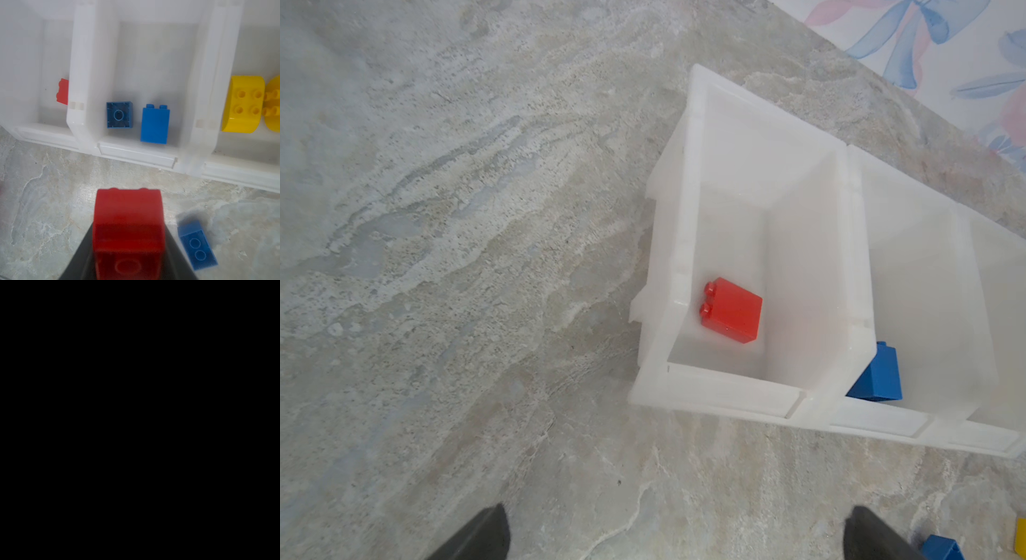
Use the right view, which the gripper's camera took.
What lateral offset do the fingertips have to make up to be aligned with the single red brick seen at column 730, row 311? Tell me briefly. 4.1 cm to the right, roughly.
How far is the single red brick seen at column 730, row 311 beyond where the jaws currently end, along the gripper axis? Tell me briefly. 16.6 cm from the fingertips.
